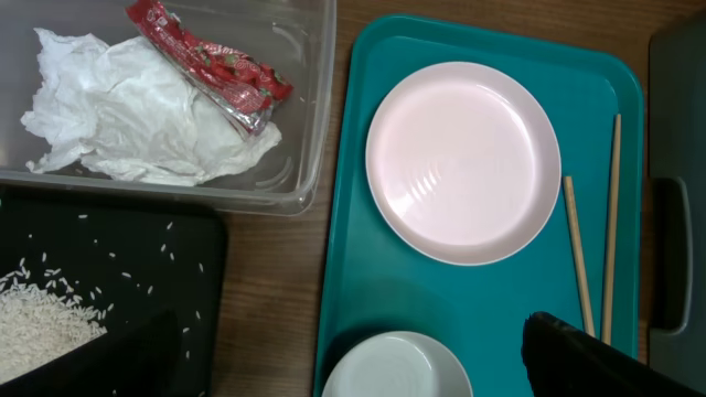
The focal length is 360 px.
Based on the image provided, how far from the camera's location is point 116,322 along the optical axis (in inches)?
11.32

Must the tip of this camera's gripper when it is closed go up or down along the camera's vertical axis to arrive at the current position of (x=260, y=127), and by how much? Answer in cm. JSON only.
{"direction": "up", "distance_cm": 9.5}

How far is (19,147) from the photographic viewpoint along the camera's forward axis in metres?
0.29

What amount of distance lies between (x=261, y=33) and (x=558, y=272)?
1.192ft

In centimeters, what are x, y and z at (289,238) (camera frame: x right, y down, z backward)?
(-5.7, 3.4, -31.8)

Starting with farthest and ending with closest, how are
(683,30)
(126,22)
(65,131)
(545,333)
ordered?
(683,30) → (126,22) → (65,131) → (545,333)

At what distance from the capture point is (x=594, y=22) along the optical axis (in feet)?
1.26

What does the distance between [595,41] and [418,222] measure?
0.924 feet

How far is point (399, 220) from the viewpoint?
1.068ft

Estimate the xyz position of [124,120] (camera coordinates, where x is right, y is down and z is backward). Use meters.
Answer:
(-0.180, -0.062, -0.280)

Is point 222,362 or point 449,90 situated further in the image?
point 449,90

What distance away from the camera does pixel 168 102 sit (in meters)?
0.29

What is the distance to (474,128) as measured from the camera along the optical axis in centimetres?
34.6

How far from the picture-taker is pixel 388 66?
34.4 cm

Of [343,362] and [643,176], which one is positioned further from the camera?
[643,176]

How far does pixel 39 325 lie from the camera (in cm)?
27.7

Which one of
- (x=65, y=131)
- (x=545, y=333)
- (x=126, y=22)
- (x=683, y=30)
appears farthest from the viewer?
(x=683, y=30)

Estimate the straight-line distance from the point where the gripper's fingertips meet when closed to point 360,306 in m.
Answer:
0.23

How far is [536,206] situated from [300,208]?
0.22 metres

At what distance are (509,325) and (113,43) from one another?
0.44 meters

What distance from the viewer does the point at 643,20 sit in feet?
1.29

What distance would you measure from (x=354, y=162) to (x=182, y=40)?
16.9 centimetres

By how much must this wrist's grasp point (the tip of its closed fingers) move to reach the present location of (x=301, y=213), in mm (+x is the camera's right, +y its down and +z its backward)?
(-45, -22, -226)

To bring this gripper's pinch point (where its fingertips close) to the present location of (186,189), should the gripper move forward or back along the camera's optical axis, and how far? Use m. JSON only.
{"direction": "forward", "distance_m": 0.128}

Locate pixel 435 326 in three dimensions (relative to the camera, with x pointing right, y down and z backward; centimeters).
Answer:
(7.4, 11.6, -32.6)

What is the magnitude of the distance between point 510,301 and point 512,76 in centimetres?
22.3

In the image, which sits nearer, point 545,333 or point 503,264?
point 545,333
